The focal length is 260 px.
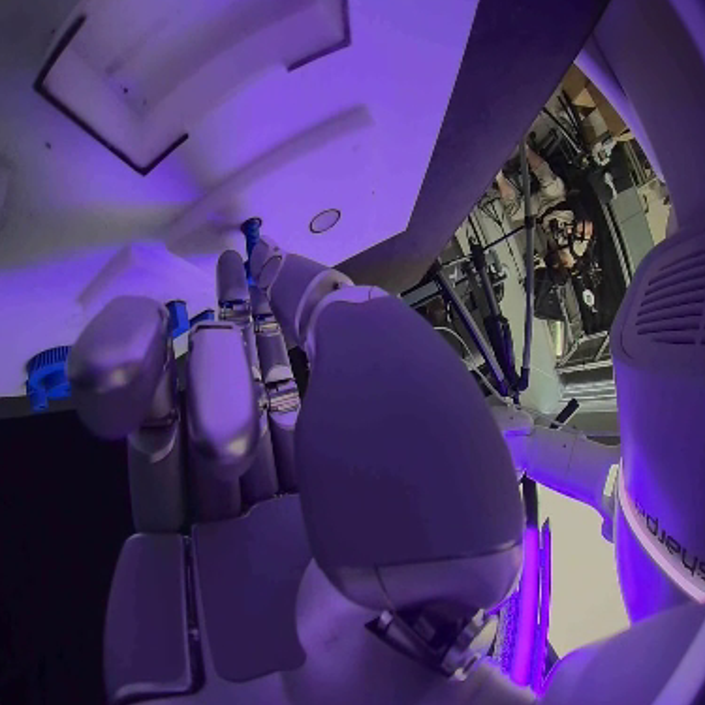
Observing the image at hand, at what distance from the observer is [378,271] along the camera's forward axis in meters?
0.36

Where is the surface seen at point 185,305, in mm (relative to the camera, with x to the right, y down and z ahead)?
(-119, -27, 154)

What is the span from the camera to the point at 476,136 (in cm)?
14.8

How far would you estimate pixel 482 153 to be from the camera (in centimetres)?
17.4

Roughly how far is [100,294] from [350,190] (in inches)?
6.29

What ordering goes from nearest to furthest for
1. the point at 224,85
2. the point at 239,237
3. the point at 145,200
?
the point at 224,85
the point at 145,200
the point at 239,237

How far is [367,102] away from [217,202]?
3.04 inches

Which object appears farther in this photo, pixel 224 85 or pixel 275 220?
pixel 275 220

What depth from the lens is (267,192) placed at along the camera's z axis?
0.354 ft

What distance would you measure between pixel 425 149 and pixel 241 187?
11.6 cm

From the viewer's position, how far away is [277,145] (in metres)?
0.09

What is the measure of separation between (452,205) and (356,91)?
209 millimetres

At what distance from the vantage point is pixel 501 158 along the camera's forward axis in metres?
0.20

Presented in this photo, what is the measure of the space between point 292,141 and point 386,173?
0.250ft

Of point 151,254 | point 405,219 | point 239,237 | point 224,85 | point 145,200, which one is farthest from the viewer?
point 405,219

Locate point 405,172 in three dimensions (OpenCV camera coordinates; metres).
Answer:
(0.038, -0.098, 0.155)

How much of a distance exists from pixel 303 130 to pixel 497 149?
0.610 ft

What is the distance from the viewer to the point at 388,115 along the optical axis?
102 millimetres

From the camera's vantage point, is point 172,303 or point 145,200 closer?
point 145,200

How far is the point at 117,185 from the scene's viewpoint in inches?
2.36

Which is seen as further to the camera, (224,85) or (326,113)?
(326,113)

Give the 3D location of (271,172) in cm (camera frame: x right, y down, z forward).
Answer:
(-3.5, -6.5, 9.7)

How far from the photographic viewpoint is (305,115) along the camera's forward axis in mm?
82
